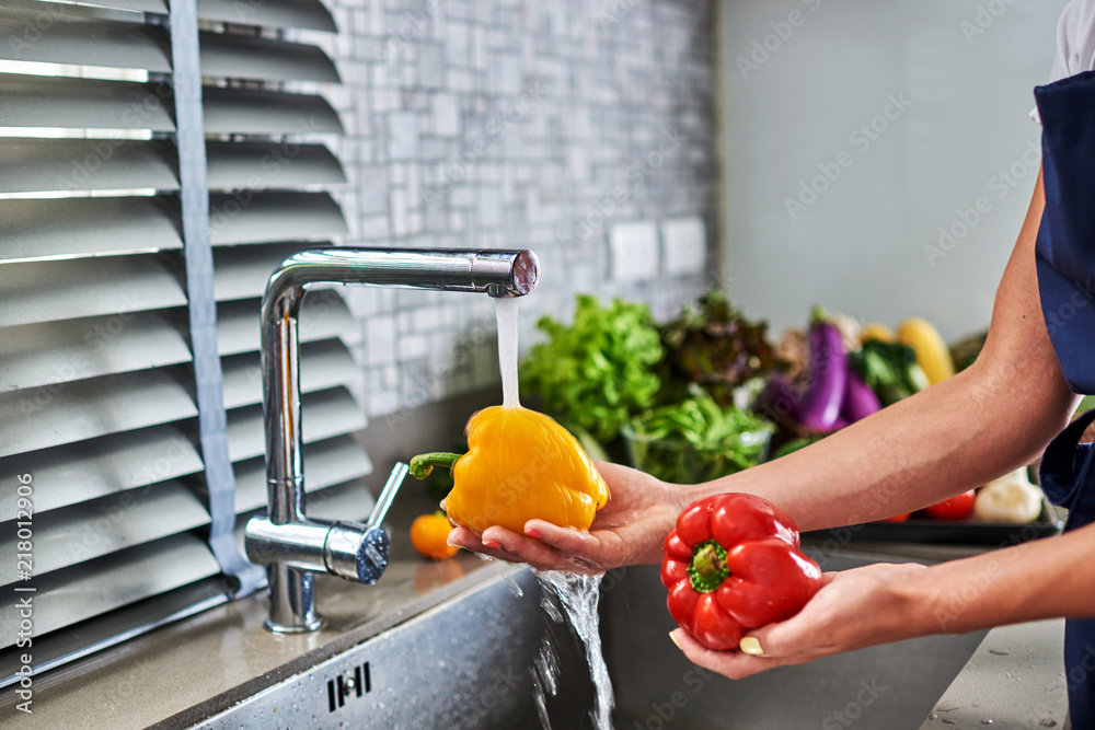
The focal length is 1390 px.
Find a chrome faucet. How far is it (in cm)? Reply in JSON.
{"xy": [280, 415], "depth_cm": 99.0}
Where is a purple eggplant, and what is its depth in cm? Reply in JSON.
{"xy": [825, 377], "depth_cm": 147.7}
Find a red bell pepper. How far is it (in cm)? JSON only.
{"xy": [735, 568], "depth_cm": 81.7}
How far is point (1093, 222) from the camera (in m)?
0.80
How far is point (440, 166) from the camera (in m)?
1.35
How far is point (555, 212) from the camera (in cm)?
153.9
